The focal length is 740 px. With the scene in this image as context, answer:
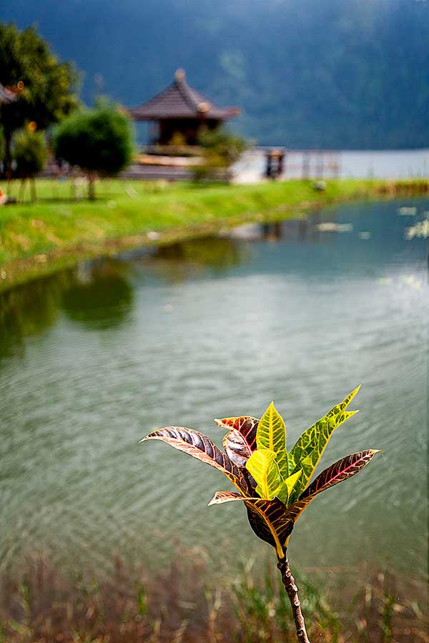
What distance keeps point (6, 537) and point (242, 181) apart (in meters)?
24.3

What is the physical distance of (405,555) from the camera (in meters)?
4.36

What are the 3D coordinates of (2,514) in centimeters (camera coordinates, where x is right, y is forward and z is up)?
(-147, 512, -135)

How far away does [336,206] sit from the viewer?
25469 millimetres

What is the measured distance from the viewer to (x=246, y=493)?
1283mm

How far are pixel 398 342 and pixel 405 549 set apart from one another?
317cm

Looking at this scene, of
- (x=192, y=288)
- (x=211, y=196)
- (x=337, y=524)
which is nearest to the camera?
(x=337, y=524)

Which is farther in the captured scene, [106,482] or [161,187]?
[161,187]

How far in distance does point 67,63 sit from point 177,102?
5.52 m

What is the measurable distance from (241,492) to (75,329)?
8.92 metres

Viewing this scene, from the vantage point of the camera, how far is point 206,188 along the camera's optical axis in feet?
82.2

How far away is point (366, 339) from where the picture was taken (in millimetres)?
7867

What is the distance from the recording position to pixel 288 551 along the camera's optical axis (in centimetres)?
456

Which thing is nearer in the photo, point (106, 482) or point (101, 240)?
point (106, 482)

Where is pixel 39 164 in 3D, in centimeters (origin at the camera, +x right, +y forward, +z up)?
(-407, 1716, 366)

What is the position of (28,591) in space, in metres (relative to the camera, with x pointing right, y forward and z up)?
(-1.07, 4.23, -1.56)

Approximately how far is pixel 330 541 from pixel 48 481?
2.22 metres

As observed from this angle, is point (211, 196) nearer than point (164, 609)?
No

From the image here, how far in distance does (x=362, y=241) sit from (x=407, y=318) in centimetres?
676

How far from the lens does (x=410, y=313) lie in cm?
611

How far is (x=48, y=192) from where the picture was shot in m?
21.6

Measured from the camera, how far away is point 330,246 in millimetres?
15852

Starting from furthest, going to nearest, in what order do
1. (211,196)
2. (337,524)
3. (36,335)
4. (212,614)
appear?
(211,196)
(36,335)
(337,524)
(212,614)
